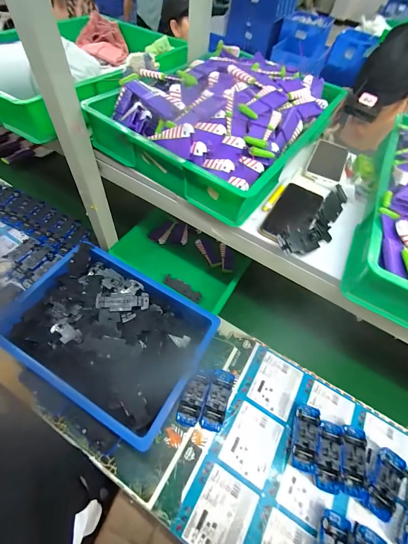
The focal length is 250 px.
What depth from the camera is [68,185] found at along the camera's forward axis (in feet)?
3.481

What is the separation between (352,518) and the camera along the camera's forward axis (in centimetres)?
51.7

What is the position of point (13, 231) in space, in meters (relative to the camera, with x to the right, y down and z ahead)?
(-0.644, -0.138, 0.845)

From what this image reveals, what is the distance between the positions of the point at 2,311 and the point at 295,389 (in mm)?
746

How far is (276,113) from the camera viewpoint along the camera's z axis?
0.476 metres

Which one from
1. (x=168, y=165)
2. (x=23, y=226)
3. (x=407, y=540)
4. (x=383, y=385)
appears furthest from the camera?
(x=23, y=226)

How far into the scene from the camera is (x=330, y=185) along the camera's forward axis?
1.727ft

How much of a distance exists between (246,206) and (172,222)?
1.481 feet

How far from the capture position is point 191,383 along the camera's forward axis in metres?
0.599

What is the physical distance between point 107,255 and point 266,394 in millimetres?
554

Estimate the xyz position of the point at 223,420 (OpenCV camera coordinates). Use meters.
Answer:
(0.044, 0.338, 0.573)

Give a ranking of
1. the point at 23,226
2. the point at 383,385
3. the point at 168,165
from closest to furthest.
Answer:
the point at 168,165 → the point at 383,385 → the point at 23,226

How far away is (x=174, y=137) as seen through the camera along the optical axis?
16.26 inches

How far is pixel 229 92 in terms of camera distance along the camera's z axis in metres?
0.482

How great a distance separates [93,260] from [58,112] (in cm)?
36.8

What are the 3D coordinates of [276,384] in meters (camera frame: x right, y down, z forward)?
(0.187, 0.290, 0.645)

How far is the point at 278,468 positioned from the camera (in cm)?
54.9

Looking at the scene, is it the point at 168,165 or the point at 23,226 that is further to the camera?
the point at 23,226

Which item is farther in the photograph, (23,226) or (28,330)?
(23,226)

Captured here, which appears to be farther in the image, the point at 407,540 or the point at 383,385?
the point at 383,385

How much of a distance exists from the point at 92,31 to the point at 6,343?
0.928 meters

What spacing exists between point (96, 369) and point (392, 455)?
68.7cm

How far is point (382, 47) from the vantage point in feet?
2.415
